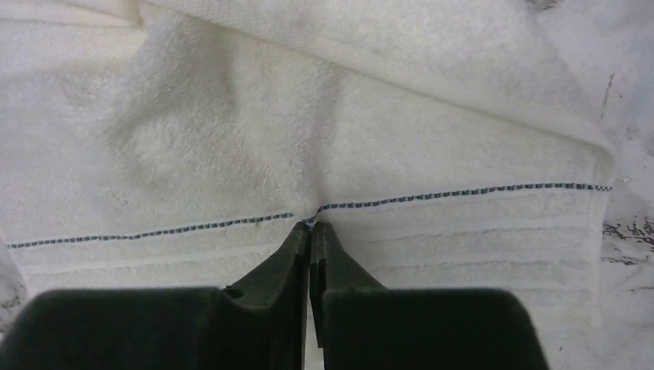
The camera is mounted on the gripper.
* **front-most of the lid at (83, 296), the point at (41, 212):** No lid visible
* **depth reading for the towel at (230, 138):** 14.1 cm
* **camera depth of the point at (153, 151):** 14.2 cm
